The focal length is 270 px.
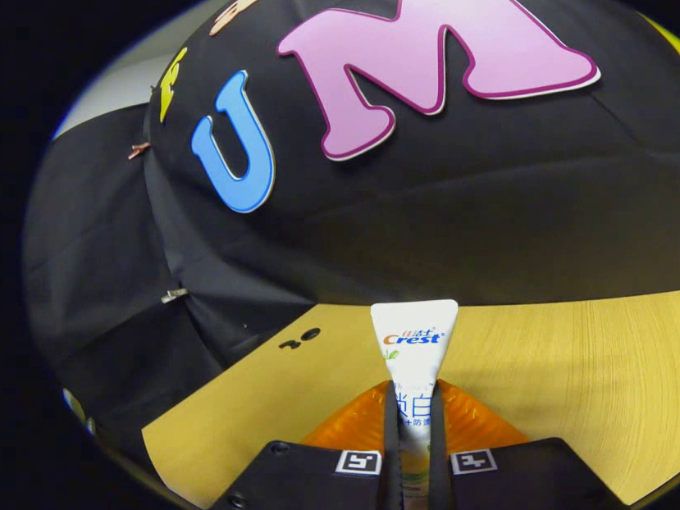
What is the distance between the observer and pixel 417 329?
138mm

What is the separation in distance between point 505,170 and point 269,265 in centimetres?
58.6

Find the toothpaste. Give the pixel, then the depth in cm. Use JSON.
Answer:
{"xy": [414, 347], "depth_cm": 12.9}

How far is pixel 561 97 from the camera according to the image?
0.459 feet

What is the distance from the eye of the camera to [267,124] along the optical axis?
1.269 feet

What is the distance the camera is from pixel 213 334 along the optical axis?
2.961 feet

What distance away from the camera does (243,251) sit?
707 mm

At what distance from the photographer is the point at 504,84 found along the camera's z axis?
17.0 cm

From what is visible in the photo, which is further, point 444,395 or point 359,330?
point 359,330

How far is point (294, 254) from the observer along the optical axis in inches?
22.93

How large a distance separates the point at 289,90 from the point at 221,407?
2.122 ft

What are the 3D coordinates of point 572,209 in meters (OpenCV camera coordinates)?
(0.243, -0.061, 0.198)

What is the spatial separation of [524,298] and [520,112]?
0.958 feet

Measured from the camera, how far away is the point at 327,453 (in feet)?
0.207

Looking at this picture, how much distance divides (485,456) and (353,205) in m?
0.376

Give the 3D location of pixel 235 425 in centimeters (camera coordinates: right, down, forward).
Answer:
(-21.2, 32.2, 34.5)

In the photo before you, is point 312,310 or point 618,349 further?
point 312,310

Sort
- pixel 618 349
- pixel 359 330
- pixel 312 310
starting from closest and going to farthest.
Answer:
pixel 618 349, pixel 359 330, pixel 312 310
